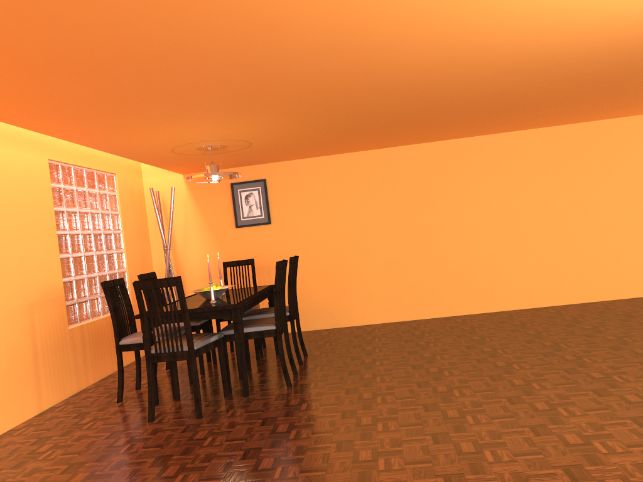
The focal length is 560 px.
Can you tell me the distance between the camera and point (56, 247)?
4.01m

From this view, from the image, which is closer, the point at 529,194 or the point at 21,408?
the point at 21,408

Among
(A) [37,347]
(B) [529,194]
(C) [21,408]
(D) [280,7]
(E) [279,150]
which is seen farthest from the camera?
(B) [529,194]

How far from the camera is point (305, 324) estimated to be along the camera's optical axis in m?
5.58

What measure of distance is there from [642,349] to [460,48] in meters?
2.24

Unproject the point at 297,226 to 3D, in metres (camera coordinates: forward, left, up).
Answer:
(5.57, 0.24, 0.14)

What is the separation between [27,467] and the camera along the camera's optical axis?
2647 millimetres

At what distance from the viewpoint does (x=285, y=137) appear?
169 inches

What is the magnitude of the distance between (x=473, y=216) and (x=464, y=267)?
0.51 m

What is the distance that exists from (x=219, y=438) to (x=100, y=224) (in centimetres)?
267

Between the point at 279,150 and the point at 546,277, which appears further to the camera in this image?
the point at 546,277

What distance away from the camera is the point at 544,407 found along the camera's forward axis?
2646 mm

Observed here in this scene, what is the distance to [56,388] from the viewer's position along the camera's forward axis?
383 cm

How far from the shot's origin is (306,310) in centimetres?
558

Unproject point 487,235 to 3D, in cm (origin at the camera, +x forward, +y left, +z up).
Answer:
(540, -161, 5)

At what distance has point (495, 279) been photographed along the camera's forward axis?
5401mm

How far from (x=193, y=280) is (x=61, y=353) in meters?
1.86

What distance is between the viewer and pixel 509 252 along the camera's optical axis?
5384 millimetres

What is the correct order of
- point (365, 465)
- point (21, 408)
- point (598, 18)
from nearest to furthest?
point (365, 465) → point (598, 18) → point (21, 408)

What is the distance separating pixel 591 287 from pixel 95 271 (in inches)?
177

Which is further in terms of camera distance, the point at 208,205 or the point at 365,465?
the point at 208,205

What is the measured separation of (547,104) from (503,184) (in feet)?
4.24

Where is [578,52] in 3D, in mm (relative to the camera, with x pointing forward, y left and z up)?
(2859, -1320, 969)
